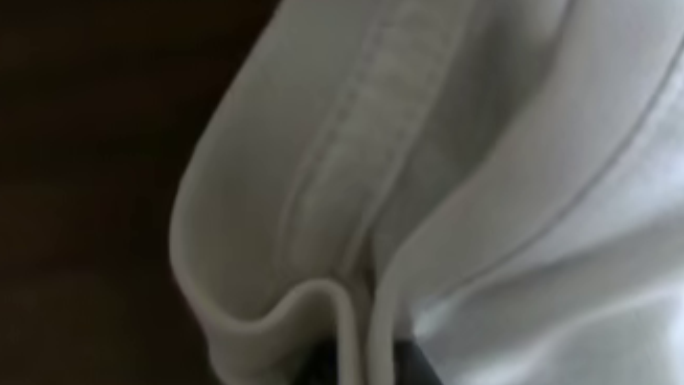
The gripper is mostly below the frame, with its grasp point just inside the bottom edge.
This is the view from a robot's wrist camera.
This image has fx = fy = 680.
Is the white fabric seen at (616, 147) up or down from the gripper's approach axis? Up.
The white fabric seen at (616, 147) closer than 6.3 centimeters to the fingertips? Yes.
